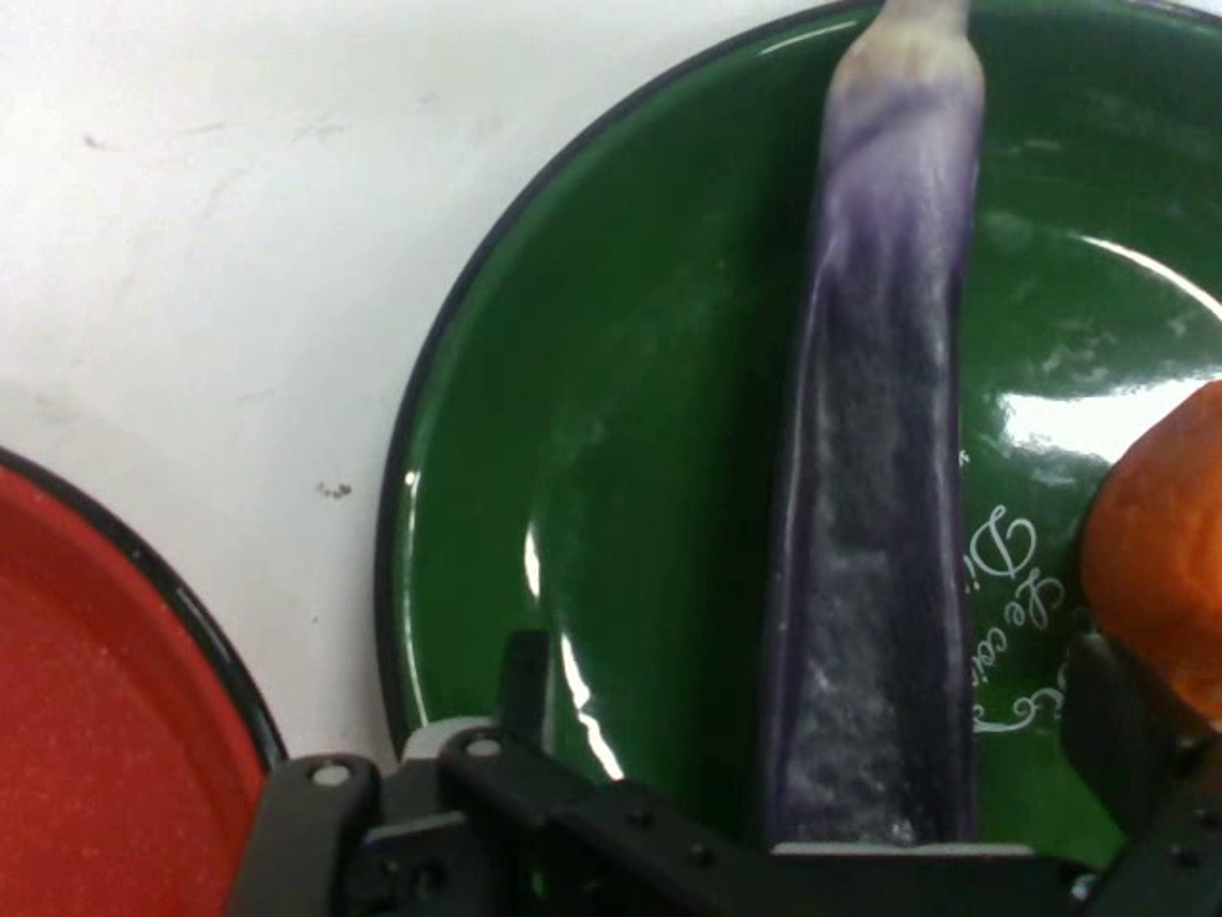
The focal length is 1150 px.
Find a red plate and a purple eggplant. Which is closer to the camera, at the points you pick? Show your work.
Red plate: at (94, 728), depth ≈ 23.6 cm
Purple eggplant: at (879, 476), depth ≈ 20.0 cm
Depths: 20.0 < 23.6
Answer: purple eggplant
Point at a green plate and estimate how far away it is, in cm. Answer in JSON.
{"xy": [631, 440], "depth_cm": 23.9}
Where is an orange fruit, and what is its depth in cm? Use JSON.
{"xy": [1167, 545], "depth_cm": 19.0}
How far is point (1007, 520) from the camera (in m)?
0.230
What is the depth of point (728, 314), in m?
0.242
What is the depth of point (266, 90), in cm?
27.2
